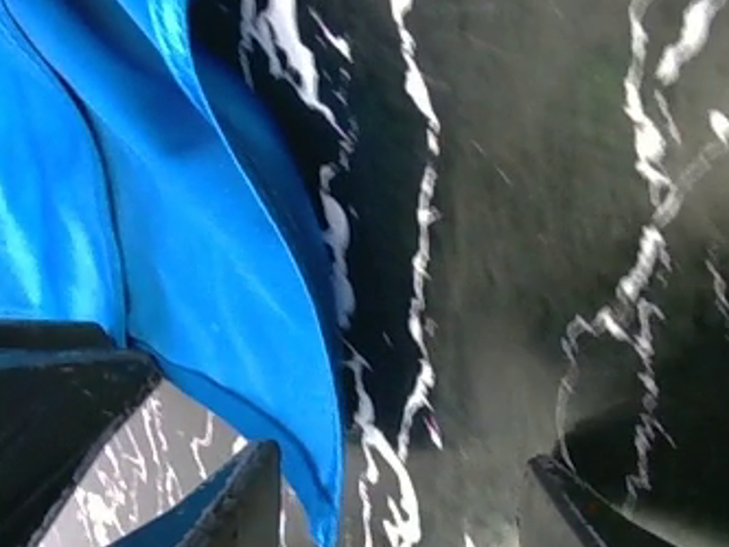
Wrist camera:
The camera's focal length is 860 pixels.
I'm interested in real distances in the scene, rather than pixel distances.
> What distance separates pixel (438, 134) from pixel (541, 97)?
2.3 cm
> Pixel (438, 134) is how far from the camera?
14.3 cm
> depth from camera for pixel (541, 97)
12.5 cm
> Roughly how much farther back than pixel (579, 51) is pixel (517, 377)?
2.8 cm
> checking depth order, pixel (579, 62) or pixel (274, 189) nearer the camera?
pixel (579, 62)
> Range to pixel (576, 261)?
12.8 cm
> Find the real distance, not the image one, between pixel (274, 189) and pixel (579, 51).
6.4 cm
